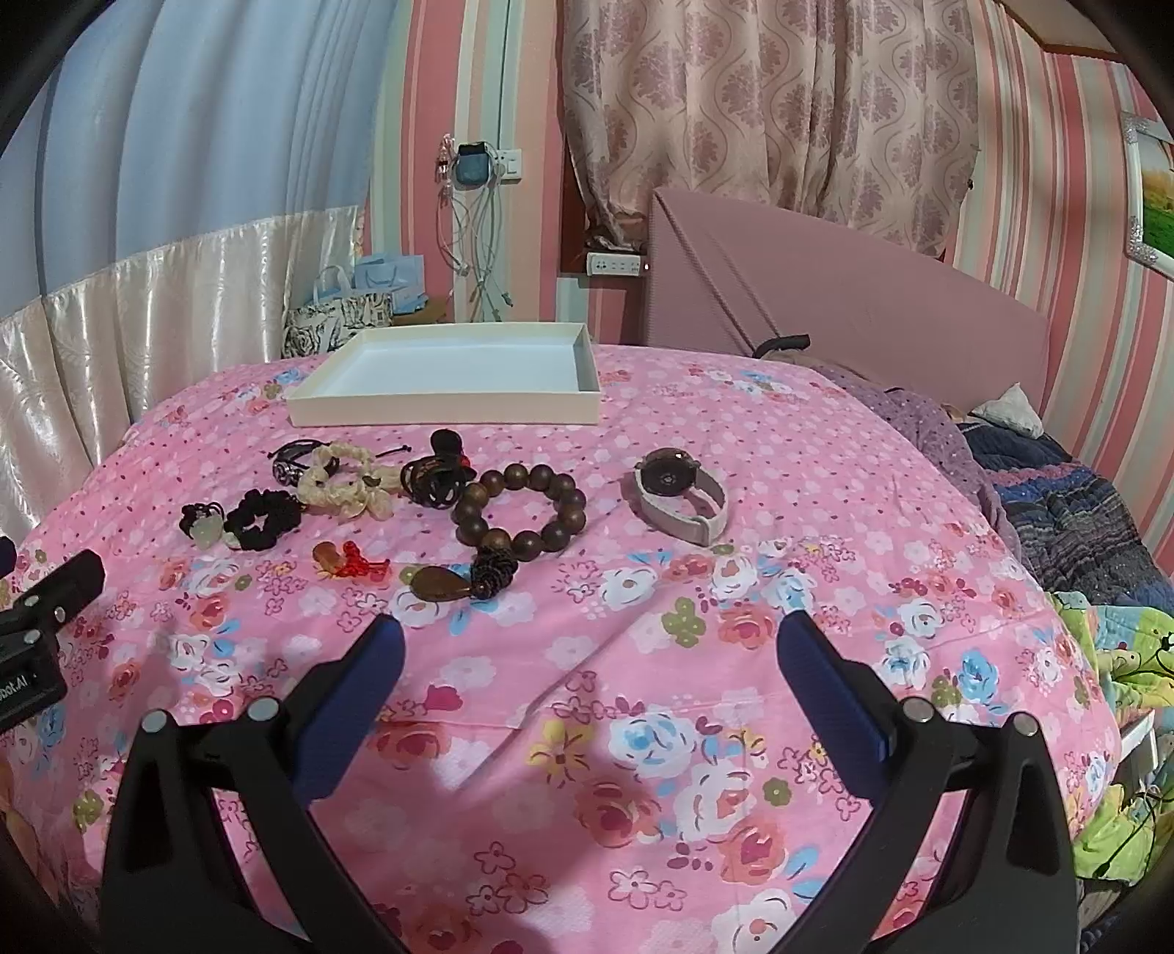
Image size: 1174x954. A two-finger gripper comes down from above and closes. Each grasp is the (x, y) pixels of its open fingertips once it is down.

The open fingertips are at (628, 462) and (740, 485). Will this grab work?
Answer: No

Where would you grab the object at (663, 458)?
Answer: [[617, 489], [739, 515]]

